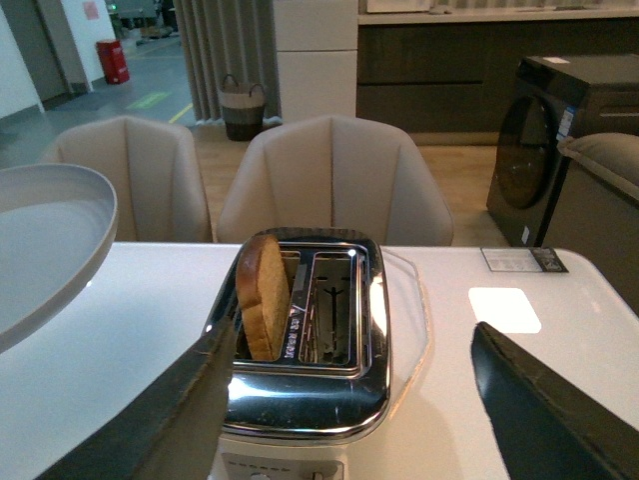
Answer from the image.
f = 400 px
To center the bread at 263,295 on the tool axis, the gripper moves 5 cm to the left and 13 cm down.
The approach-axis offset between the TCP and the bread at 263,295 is 18 cm.
